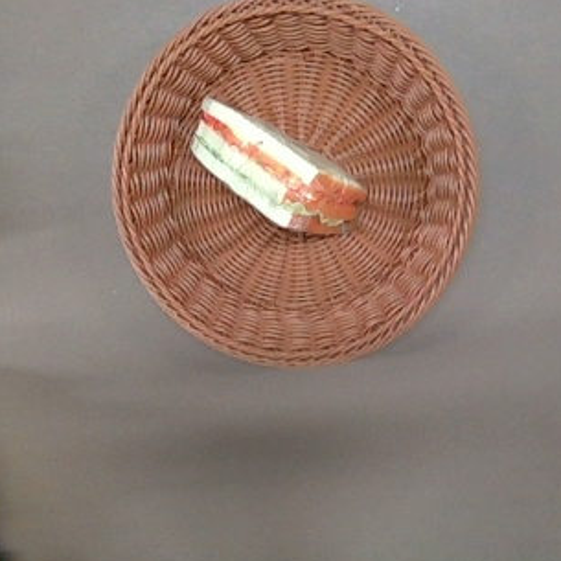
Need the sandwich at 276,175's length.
roughly 148mm
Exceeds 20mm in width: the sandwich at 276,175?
yes
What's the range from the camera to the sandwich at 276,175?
roughly 507mm
